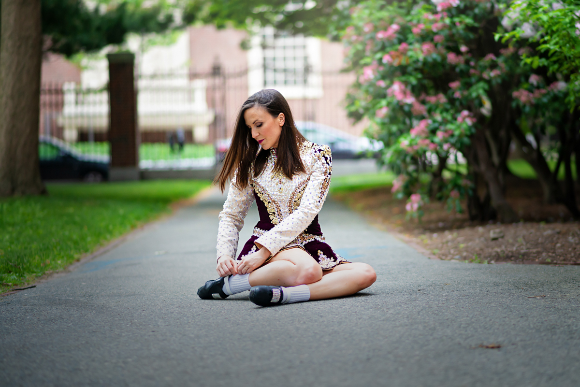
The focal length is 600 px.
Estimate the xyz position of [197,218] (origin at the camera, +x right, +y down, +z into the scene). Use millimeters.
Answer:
(-1600, 428, 10414)

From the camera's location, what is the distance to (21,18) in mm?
11141

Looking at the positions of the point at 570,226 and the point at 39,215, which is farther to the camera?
the point at 39,215

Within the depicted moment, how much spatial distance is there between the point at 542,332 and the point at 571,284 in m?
1.51

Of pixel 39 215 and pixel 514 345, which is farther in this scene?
pixel 39 215

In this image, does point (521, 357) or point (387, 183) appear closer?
point (521, 357)

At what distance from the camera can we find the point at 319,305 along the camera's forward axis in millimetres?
3963

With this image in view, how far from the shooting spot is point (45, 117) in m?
21.5

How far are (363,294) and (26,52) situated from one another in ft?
31.0

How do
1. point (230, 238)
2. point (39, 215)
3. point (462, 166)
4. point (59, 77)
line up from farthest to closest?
point (59, 77)
point (462, 166)
point (39, 215)
point (230, 238)

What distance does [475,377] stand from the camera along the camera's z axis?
8.50 ft

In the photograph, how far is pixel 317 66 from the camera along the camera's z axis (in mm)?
34250

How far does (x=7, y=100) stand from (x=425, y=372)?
1056 cm

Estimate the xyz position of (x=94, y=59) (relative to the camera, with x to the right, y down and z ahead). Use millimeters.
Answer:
(-9813, -6727, 30000)

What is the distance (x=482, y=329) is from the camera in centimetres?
332

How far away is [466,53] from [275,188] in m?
4.83

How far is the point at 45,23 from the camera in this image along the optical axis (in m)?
14.8

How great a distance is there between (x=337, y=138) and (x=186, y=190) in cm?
1046

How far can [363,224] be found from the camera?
9.23 metres

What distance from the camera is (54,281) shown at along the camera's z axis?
5305 millimetres

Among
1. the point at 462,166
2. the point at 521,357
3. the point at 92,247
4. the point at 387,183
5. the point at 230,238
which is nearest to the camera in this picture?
the point at 521,357

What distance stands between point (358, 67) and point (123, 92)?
1099 centimetres

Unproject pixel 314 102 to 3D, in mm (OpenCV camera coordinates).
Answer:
(1226, -4500, 29516)
